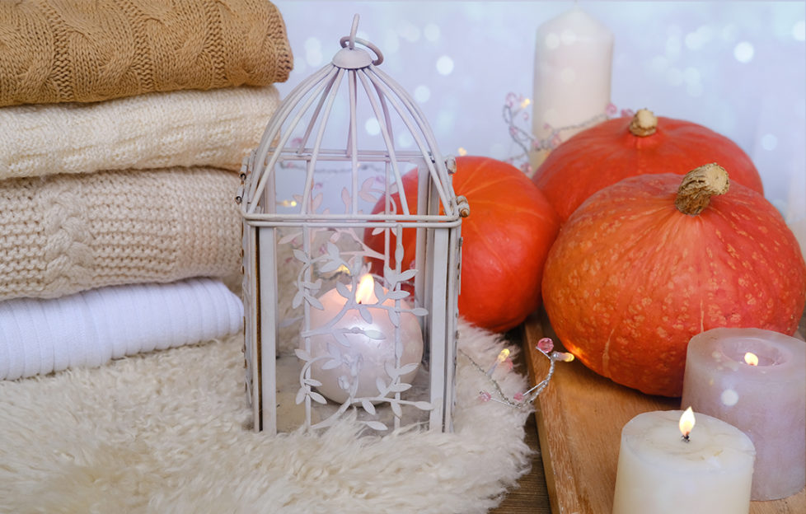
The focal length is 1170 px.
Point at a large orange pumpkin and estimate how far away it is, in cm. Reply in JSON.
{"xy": [634, 156], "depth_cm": 92.6}
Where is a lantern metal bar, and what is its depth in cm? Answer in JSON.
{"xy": [349, 221], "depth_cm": 66.9}
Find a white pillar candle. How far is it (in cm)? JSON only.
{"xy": [569, 75], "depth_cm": 108.5}
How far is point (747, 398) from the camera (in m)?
0.661
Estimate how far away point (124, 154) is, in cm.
75.7
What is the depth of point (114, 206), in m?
0.767
